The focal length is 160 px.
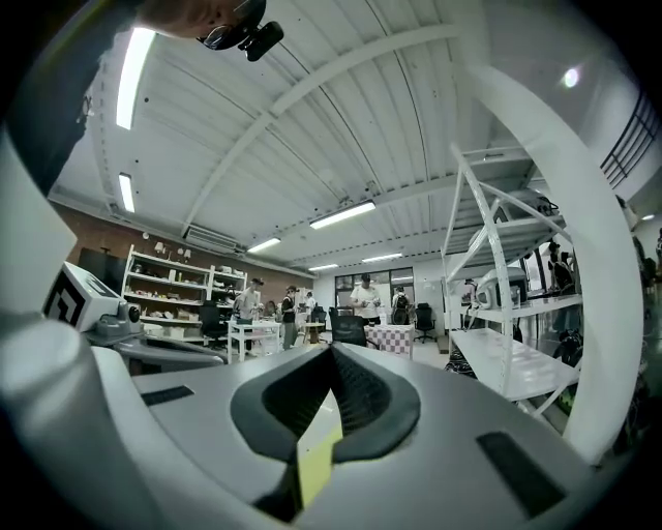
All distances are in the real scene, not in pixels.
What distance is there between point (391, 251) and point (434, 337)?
9.446 ft

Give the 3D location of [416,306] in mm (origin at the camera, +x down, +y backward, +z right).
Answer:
(1288, -4486, 2617)

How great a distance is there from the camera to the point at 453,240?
5.386ft

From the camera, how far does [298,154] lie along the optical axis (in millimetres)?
1701

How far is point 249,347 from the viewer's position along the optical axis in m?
2.97

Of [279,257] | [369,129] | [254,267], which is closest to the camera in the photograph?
[369,129]

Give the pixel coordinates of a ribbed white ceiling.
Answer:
(311, 115)

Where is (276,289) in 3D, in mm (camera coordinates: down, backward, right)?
(840, -5372, -1998)

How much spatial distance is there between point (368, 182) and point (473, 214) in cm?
152.0

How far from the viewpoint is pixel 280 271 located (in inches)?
220.67

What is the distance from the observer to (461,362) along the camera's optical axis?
138.2cm

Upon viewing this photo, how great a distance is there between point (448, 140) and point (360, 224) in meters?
2.29

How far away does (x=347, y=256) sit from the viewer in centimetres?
478.1

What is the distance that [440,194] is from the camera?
7.399 feet

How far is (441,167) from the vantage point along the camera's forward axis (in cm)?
172.4

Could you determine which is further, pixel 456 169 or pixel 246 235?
pixel 246 235

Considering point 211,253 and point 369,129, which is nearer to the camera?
point 369,129

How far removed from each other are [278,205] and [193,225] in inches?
89.17
